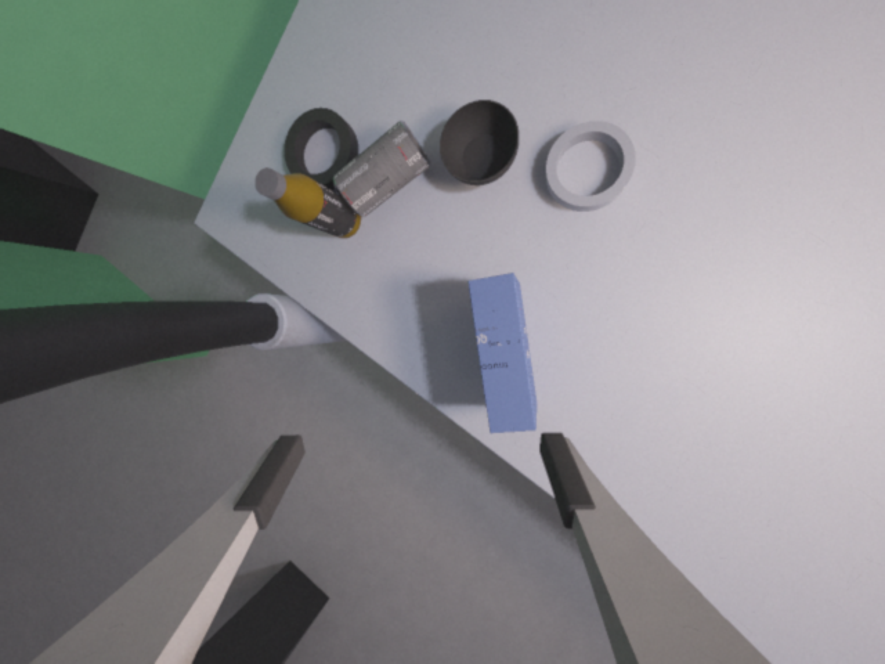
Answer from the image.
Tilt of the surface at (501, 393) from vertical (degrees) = 90
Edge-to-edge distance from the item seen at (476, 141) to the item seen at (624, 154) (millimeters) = 38
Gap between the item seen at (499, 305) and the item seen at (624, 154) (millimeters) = 110
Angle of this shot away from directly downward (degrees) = 15
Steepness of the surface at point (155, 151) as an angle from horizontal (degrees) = 90
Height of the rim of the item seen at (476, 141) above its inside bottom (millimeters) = 43
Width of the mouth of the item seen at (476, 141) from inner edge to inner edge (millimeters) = 94
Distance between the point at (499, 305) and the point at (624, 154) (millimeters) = 242
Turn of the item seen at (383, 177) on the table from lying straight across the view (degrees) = 32
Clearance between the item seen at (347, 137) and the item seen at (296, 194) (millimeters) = 24
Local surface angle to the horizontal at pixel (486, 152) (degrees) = 0
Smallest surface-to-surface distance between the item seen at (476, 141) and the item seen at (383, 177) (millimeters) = 20
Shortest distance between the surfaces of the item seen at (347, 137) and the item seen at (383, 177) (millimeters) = 11
